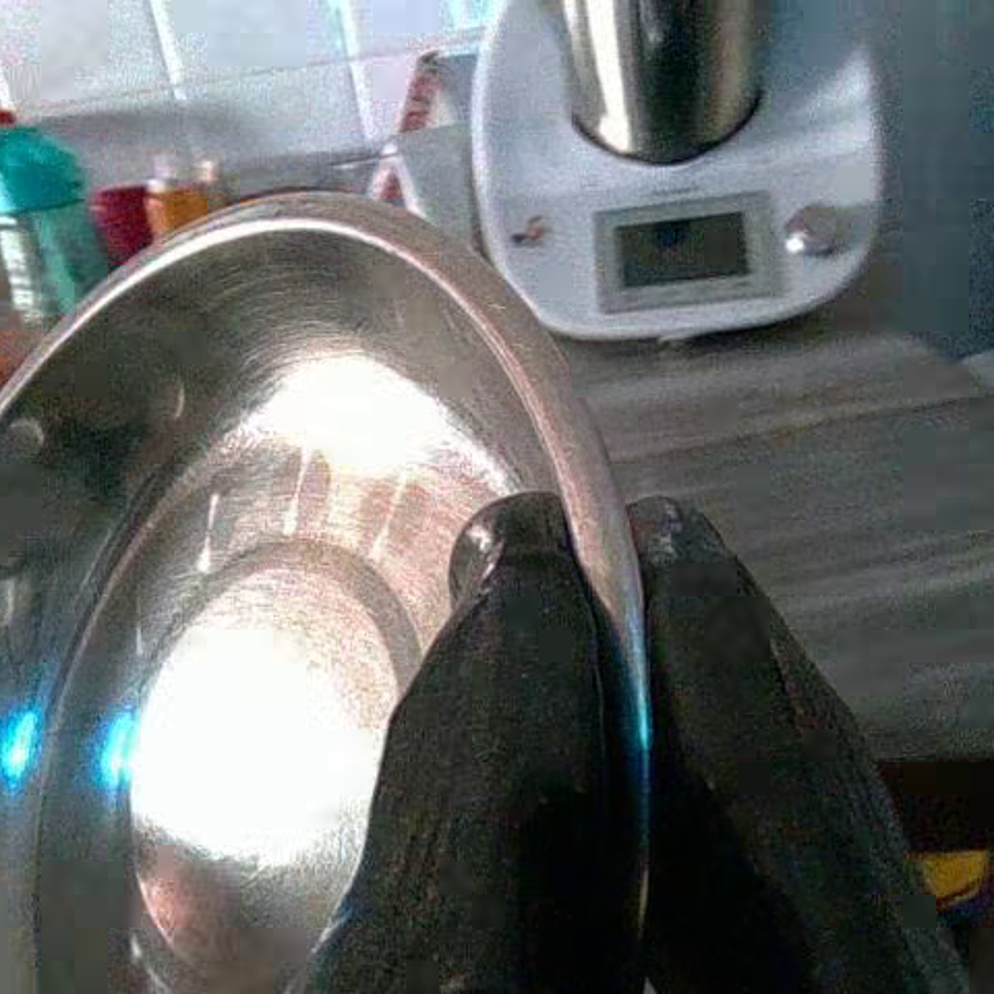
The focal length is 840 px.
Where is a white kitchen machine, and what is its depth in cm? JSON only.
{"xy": [678, 156], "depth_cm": 59.7}
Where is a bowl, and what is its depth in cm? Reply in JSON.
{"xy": [166, 605], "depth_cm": 16.6}
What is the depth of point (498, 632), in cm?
6.9
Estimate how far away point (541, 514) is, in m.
0.086
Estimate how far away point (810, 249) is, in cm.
56.8
